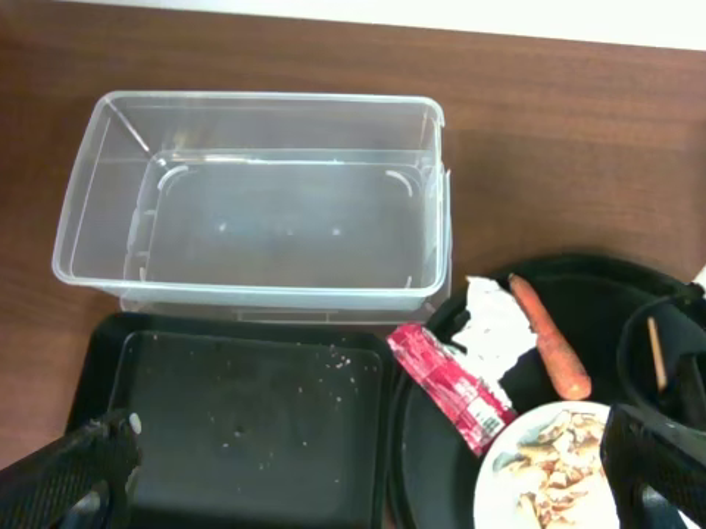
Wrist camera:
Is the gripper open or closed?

The gripper is open.

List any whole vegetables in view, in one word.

Carrot

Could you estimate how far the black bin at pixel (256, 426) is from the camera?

0.439 m

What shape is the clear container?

The clear container is rectangular.

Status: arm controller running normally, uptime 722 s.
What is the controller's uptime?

The controller's uptime is 722 s.

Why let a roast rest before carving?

Resting helps the meat keep its juices when it is cut.

